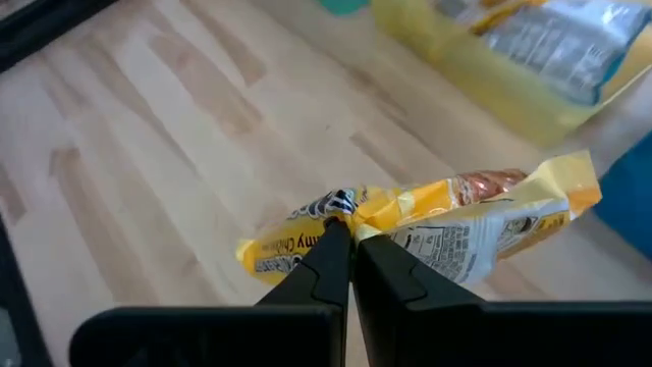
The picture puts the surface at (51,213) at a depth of 338 millimeters.
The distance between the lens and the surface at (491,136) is 298 millimeters.
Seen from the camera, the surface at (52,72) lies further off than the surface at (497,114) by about 129 millimeters.
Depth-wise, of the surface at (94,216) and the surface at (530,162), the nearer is the surface at (530,162).
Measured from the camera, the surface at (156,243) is 306 millimeters away.
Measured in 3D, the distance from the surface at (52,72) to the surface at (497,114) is 535 millimeters.
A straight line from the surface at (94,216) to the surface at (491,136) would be 390 millimeters long.
